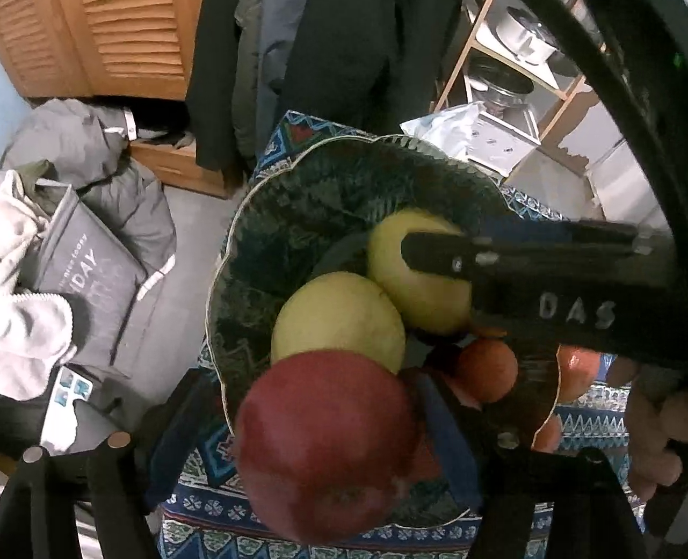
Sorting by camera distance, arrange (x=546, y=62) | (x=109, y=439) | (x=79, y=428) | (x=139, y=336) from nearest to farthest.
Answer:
(x=109, y=439) < (x=79, y=428) < (x=546, y=62) < (x=139, y=336)

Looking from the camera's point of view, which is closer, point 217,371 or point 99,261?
point 217,371

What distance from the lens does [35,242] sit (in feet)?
1.260

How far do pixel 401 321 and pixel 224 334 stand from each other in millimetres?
102

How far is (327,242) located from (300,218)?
1.01 inches

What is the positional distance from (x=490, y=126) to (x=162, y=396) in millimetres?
1150

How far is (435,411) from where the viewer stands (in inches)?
3.65

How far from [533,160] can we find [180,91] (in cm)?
171.3

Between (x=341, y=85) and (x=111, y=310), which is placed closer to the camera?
(x=341, y=85)

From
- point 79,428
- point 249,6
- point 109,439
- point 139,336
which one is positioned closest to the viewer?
point 109,439

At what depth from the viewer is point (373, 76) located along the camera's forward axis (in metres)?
0.485

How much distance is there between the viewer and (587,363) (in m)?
0.208

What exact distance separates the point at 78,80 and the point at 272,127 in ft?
2.006

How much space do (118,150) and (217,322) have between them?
0.828 meters

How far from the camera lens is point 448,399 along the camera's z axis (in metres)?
0.093

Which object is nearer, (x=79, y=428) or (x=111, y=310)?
(x=79, y=428)

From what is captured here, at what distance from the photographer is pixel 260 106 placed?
20.54 inches

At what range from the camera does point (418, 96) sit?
0.545 m

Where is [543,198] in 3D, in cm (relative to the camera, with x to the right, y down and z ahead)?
(102.7, -40.8, 142.2)

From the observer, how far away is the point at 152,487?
2.26 inches

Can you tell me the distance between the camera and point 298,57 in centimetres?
42.9

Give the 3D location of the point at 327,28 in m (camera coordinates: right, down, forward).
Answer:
(-0.014, -0.376, 0.389)

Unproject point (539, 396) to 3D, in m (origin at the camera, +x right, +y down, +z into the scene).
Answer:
(0.148, 0.085, 0.203)
